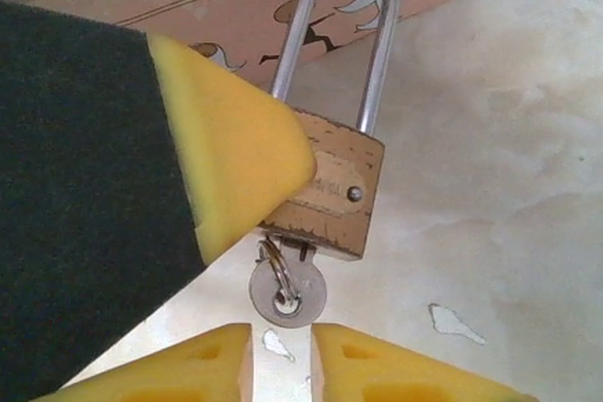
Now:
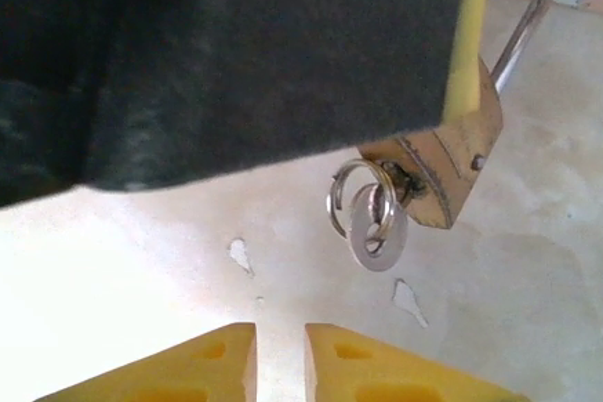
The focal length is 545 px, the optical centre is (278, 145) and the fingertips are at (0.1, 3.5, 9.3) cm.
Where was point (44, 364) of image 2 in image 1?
out of view
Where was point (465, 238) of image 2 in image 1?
[479, 232]
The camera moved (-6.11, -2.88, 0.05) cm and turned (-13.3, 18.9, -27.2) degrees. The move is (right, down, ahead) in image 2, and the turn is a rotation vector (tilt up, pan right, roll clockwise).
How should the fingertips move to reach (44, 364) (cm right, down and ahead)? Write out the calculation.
Match in image 1: out of view, so can't triangulate
Depth ≈ 15.2 cm
Right of the camera = (x - centre x) · depth / focal length = (44 - 278) · 15.2 / 545 = -6.5 cm
Down from the camera = (y - centre y) · depth / focal length = (364 - 145) · 15.2 / 545 = 6.1 cm
From the fingertips = (right, down, depth) - fingertips = (-6.5, 6.1, 15.2) - (0.1, 3.5, 9.3) = (-6.6, 2.6, 5.9) cm
If I closed now, would that point be between the fingertips? no
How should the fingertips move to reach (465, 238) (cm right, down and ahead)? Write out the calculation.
Match in image 1: (479, 232)
Lens distortion: small
Corrected for the turn = (479, 232) rotated by (13.3, -18.9, 27.2) degrees = (266, 143)
Shift in x = 266 - 465 = -199 px
Pixels from centre = 266 - 278 = -12 px
Depth = (focal length · move right - pixels from centre · move ahead) / shift = (545 · (-6.11) - (-12) · 0.05) / (-199) = (-3329.95 - (-0.6)) / (-199) = -3329.35 / (-199) = 16.7 cm
Right of the camera = (x - centre x) · depth / focal length = (465 - 278) · 16.7 / 545 = 5.7 cm
Down from the camera = (y - centre y) · depth / focal length = (238 - 145) · 16.7 / 545 = 2.8 cm
From the fingertips = (right, down, depth) - fingertips = (5.7, 2.8, 16.7) - (0.1, 3.5, 9.3) = (5.6, -0.7, 7.4) cm
If I closed now, would that point be between the fingertips? no
